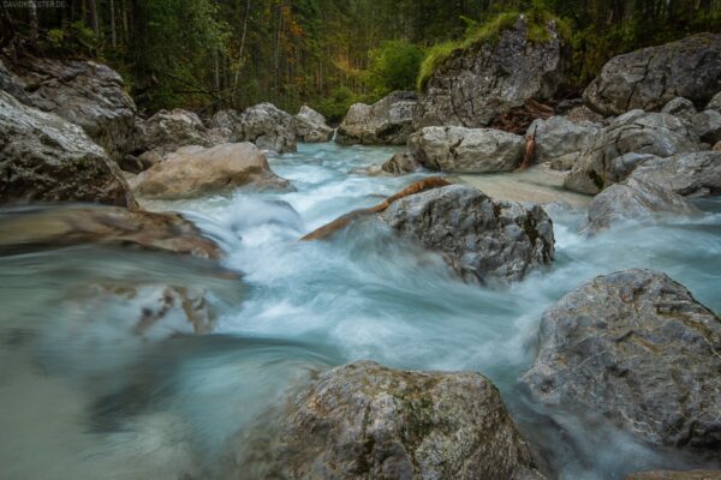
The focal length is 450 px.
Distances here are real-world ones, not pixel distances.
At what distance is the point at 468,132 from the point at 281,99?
72.3 feet

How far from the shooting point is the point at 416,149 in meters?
11.4

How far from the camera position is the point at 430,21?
25156 mm

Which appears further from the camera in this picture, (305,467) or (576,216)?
(576,216)

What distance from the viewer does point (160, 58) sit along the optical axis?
53.1ft

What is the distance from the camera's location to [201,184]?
305 inches

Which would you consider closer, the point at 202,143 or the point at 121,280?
the point at 121,280

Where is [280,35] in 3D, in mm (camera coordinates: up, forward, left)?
(13398, 29406, 5226)

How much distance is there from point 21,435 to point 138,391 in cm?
63

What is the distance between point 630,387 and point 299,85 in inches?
1480

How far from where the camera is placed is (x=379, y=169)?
11289 millimetres

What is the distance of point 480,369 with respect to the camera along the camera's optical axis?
3.19 metres

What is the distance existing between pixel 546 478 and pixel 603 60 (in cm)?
1666

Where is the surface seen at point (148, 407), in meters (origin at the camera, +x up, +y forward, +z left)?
(-0.93, 2.49, 1.17)

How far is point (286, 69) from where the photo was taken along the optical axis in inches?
1391

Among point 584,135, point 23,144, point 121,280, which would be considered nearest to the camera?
point 121,280

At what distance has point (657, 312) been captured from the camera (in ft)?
8.75

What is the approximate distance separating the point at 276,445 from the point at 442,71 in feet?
54.4

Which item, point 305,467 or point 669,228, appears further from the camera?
point 669,228

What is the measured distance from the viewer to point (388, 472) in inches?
66.1

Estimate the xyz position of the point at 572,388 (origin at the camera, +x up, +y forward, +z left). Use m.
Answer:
(-0.83, 2.53, -1.19)

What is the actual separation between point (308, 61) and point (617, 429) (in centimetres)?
4227

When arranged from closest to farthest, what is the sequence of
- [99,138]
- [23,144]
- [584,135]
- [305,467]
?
[305,467]
[23,144]
[99,138]
[584,135]
